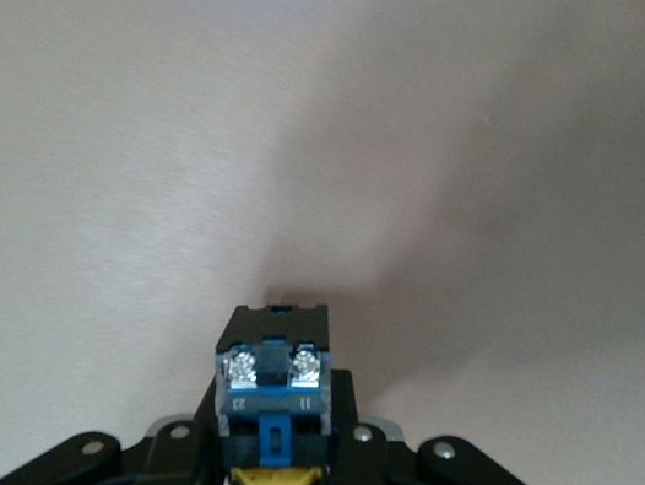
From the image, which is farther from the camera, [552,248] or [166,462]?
[552,248]

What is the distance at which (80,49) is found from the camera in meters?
0.158

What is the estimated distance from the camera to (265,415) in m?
0.113

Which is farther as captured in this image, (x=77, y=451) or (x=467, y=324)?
(x=467, y=324)

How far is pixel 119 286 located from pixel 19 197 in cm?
4.9

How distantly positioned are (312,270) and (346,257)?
0.013 meters

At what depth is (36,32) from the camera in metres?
0.158

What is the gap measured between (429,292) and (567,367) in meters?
0.054

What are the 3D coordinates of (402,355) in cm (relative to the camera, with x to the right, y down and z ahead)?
(2.8, 4.0, 16.9)

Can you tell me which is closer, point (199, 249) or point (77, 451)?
point (77, 451)

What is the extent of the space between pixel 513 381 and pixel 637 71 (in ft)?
0.354

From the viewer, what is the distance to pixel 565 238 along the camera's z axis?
0.512 ft

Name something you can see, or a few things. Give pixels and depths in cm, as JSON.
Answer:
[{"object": "yellow-capped button", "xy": [272, 402], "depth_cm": 11.4}]

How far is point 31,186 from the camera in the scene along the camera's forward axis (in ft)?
0.556

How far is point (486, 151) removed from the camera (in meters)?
0.153

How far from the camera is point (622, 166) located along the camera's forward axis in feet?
0.492

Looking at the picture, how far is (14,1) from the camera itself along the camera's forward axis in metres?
0.156

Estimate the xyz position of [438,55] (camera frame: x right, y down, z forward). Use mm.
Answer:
(37, -59, 148)
